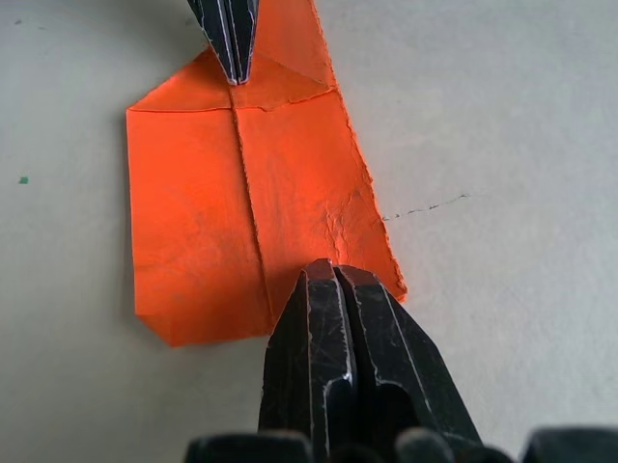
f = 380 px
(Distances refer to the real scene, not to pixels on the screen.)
Let me check the distance from the point at column 475, row 126 to the point at column 321, row 308.
3.8 inches
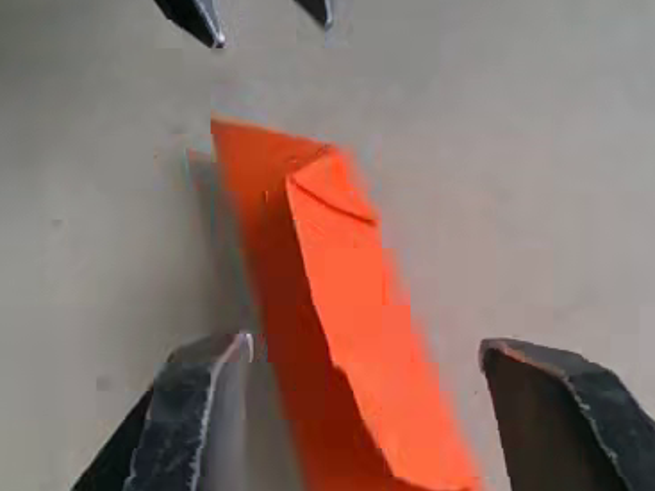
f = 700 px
Let me check the distance from the point at column 172, row 279 to the point at column 182, row 152.
2.3 inches
